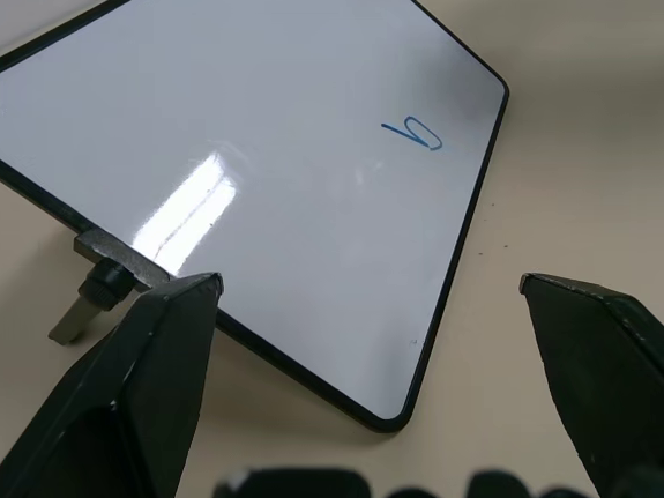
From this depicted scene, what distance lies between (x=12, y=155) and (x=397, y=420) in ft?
0.551

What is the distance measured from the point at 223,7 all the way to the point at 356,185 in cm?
11.3

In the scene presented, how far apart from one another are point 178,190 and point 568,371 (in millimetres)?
145

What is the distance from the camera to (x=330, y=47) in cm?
25.7

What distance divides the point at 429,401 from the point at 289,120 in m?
0.142

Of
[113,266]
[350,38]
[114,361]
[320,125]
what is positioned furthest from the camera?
[350,38]

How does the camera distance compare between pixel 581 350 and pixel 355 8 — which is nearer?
pixel 581 350

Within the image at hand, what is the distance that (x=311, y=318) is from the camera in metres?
0.180

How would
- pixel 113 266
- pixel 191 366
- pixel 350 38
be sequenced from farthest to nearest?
1. pixel 350 38
2. pixel 113 266
3. pixel 191 366

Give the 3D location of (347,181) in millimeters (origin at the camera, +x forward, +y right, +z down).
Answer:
(220, 7, -32)

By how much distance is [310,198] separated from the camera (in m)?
0.205

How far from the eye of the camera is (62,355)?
0.226 m

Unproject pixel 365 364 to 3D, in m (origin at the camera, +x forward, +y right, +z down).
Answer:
(0.183, 0.013, 0.046)

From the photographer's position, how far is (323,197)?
20.9 centimetres

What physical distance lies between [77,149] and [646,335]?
175 mm

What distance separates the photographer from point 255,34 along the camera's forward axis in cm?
23.2

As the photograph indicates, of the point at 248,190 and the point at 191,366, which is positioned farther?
the point at 248,190

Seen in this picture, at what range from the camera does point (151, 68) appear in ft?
0.631

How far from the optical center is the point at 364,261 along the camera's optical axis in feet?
0.671

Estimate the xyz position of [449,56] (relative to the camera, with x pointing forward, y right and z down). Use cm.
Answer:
(31.7, 8.3, -13.6)

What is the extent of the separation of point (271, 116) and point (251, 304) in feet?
0.309

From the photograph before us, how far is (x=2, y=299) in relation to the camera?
25.8 centimetres

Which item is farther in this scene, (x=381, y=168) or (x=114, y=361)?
(x=381, y=168)
